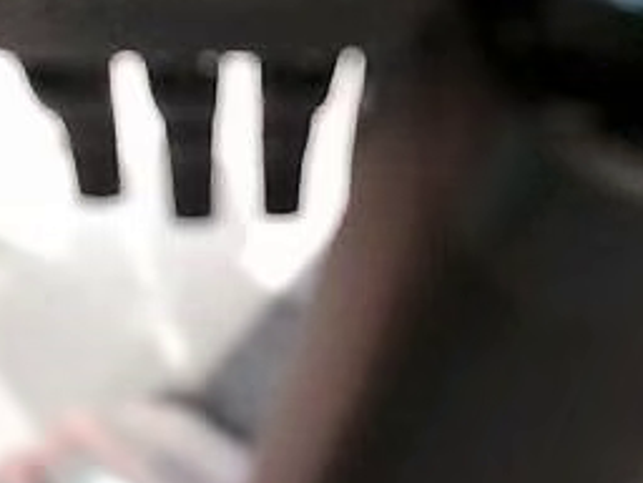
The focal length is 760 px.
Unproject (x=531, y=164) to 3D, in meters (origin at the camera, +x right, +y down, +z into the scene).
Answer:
(0.014, -0.005, 0.053)

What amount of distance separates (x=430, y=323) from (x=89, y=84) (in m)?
0.086

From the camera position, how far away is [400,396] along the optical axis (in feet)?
0.224

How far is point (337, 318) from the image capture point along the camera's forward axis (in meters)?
0.075

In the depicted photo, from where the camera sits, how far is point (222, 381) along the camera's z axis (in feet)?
1.592

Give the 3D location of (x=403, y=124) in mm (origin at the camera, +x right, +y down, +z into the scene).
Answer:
(6, -9, 64)

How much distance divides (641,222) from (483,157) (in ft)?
0.036

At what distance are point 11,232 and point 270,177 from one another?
1.236ft

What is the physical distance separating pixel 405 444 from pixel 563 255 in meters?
0.025

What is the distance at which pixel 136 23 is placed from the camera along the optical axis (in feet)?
0.203

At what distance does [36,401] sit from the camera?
47.8 centimetres

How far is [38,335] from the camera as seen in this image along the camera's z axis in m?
0.485

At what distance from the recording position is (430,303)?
63 mm

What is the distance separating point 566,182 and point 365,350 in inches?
0.99

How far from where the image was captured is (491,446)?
67 millimetres

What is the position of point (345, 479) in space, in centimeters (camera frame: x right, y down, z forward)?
(0.2, 2.4, 7.6)

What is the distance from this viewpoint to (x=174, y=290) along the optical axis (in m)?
0.494
